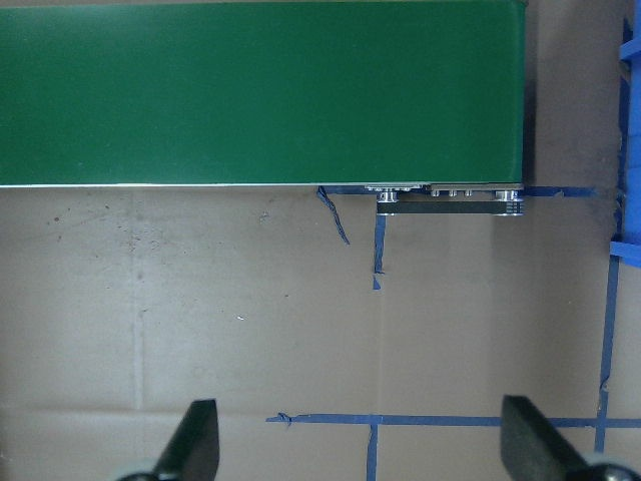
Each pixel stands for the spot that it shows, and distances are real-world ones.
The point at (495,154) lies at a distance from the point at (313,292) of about 21.6 cm.
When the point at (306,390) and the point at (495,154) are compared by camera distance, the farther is the point at (306,390).
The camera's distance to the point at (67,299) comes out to 48.2 cm.
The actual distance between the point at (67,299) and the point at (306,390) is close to 26.6 cm.
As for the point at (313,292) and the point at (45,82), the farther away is the point at (313,292).
